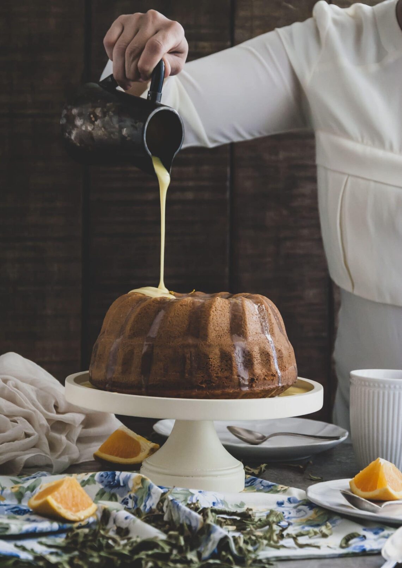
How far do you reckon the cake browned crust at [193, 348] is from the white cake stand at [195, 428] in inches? Roughly 3.5 inches.
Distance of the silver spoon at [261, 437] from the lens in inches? Roughly 47.5 inches.
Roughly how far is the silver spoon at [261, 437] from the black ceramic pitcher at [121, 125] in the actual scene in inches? Roughly 16.2 inches.
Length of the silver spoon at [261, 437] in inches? Roughly 5.4 inches.
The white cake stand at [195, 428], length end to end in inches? Roughly 10.6 inches.
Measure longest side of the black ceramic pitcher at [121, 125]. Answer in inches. Roughly 5.6 inches.
